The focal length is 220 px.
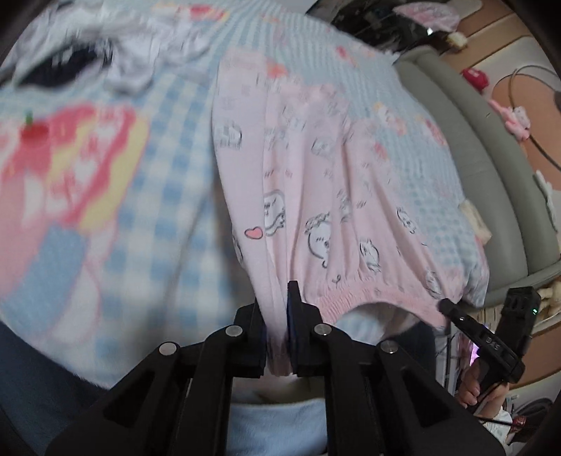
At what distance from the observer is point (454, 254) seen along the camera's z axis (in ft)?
1.186

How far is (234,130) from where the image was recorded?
6.74 inches

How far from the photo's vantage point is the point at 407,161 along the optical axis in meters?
0.514

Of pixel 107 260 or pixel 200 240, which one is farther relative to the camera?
pixel 200 240

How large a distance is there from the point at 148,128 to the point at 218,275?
131mm

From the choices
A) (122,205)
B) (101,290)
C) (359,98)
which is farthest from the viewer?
(359,98)

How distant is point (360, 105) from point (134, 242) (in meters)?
0.650

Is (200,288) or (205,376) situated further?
(200,288)

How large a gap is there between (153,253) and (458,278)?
1.721 feet

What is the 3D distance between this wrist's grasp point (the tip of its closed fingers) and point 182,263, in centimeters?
6.3

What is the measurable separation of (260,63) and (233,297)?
0.322m

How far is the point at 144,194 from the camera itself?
12.4 centimetres

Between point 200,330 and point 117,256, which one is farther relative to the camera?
point 200,330

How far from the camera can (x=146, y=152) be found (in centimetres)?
13.2

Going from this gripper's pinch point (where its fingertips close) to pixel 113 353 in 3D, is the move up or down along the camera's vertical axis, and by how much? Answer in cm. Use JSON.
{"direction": "down", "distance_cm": 3.5}

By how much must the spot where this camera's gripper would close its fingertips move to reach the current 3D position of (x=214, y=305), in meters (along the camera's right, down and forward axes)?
(-0.042, 0.015, 0.008)

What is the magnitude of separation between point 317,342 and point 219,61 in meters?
0.334

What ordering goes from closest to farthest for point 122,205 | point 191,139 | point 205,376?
1. point 205,376
2. point 122,205
3. point 191,139

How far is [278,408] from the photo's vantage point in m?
0.241

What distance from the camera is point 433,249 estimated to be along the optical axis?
0.353 meters

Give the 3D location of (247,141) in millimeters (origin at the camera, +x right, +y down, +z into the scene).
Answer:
(-24, -77, 169)

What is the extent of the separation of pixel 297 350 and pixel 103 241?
118 mm

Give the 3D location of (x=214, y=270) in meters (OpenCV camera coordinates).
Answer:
(-0.043, 0.026, 0.146)

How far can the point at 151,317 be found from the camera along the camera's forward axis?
0.108 metres

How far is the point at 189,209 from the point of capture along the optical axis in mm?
143

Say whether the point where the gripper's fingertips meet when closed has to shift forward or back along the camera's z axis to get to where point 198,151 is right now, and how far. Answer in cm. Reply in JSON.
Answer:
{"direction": "forward", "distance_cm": 3.2}

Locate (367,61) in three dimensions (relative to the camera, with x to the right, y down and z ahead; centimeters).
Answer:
(43.6, -80.8, 71.0)
